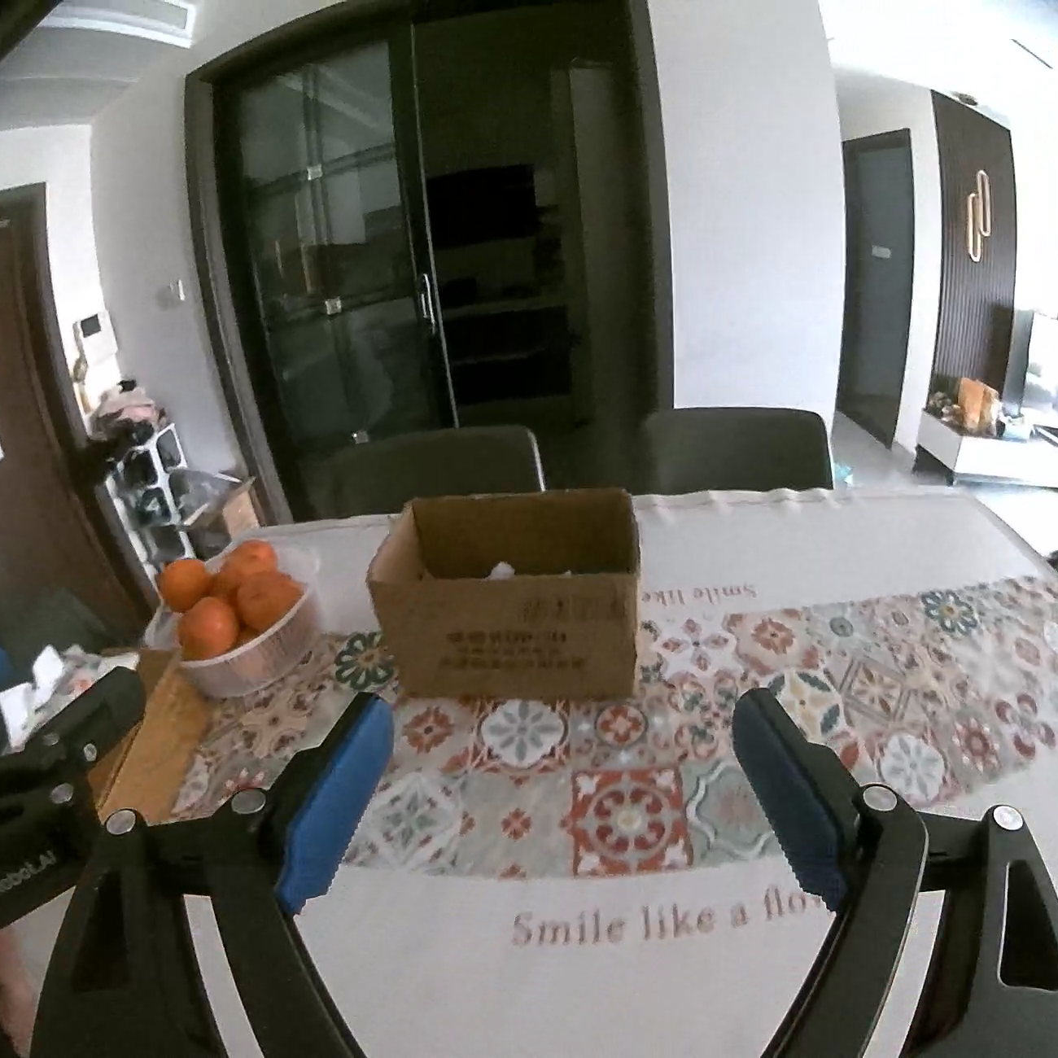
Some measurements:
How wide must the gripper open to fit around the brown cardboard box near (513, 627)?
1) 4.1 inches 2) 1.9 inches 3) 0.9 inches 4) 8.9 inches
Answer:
4
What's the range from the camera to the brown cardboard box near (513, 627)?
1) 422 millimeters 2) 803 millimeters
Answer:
1
